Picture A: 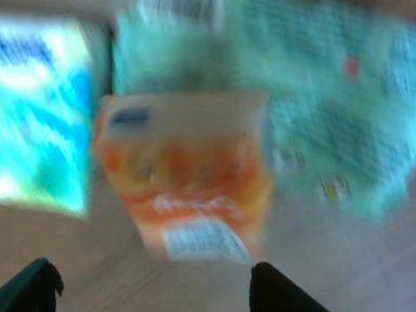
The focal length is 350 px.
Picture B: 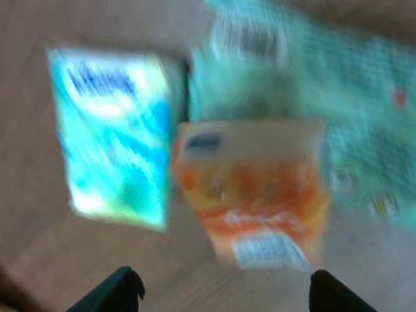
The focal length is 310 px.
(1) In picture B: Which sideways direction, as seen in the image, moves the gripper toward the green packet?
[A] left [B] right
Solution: B
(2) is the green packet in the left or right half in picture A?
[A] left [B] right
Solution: B
